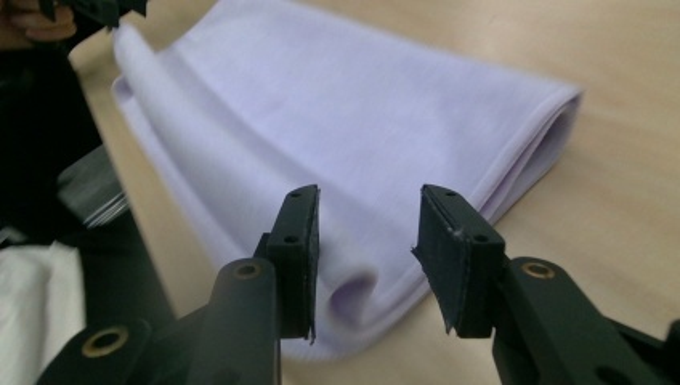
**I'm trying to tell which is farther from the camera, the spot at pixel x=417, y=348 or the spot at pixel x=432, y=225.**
The spot at pixel x=417, y=348

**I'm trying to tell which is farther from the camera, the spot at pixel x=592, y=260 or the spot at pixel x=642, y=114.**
The spot at pixel x=642, y=114

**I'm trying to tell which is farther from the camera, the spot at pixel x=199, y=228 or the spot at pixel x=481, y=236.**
The spot at pixel x=199, y=228

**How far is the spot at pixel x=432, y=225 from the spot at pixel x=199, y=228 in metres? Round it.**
0.17 m

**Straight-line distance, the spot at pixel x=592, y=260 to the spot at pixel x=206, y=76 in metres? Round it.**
0.32 m

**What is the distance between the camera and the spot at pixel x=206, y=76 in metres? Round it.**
0.32 m

